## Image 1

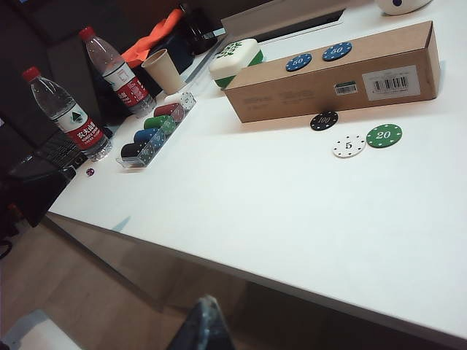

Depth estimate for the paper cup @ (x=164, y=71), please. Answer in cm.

81.9 cm.

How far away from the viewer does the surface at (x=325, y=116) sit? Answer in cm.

46.6 cm.

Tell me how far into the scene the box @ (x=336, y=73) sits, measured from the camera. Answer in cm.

42.5 cm.

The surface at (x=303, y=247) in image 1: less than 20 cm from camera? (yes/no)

No.

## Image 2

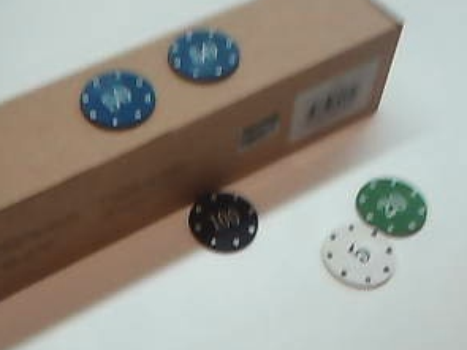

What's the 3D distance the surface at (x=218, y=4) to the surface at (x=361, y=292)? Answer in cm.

24.0 cm.

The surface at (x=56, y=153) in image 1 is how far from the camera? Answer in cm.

90.7 cm.

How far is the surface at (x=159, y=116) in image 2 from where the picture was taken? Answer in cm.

35.8 cm.

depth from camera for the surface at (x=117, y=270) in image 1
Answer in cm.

143.1 cm.

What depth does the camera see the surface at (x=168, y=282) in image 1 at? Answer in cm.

129.5 cm.

